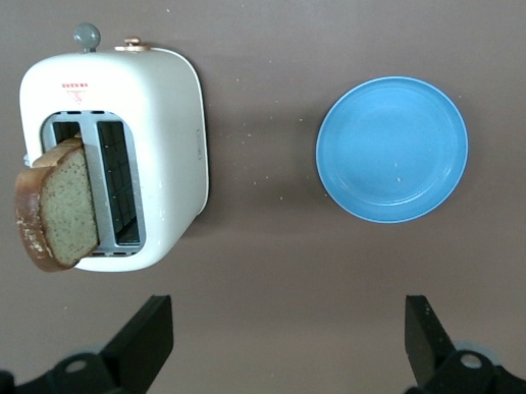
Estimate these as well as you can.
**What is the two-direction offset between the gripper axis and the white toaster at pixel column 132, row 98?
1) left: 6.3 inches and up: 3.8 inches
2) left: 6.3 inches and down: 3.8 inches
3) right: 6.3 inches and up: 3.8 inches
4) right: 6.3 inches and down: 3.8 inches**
1)

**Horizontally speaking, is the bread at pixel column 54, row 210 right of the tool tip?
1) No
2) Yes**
1)

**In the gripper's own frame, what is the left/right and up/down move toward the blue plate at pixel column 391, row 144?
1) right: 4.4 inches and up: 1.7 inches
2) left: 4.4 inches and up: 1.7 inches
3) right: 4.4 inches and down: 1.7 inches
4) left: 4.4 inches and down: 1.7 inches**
1)

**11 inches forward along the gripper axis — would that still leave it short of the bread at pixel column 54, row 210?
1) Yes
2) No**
2)

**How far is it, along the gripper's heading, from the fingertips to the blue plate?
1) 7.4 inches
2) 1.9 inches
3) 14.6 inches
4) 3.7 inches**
3)

